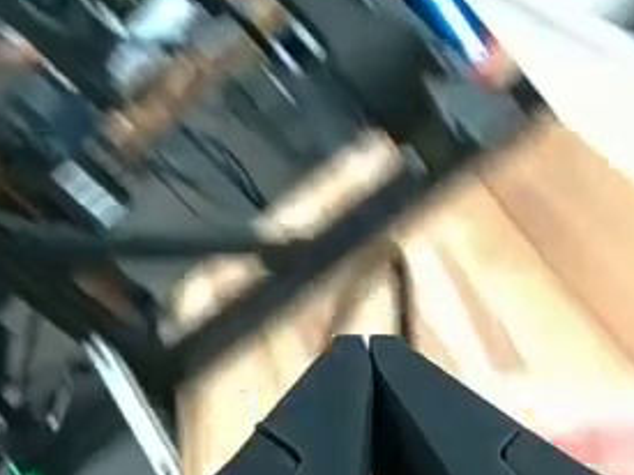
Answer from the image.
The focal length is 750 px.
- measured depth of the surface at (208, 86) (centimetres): 167.0
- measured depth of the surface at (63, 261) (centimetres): 68.2
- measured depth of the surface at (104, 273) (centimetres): 73.8
